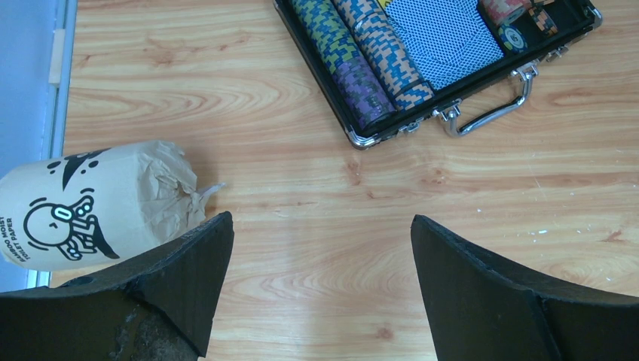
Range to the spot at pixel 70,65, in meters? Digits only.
0.384

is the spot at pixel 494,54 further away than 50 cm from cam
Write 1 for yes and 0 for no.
0

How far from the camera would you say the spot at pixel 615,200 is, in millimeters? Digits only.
346

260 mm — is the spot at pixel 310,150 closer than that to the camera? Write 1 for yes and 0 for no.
0

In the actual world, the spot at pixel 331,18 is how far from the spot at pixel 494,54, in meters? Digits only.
0.181

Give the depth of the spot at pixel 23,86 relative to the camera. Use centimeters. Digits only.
38.5

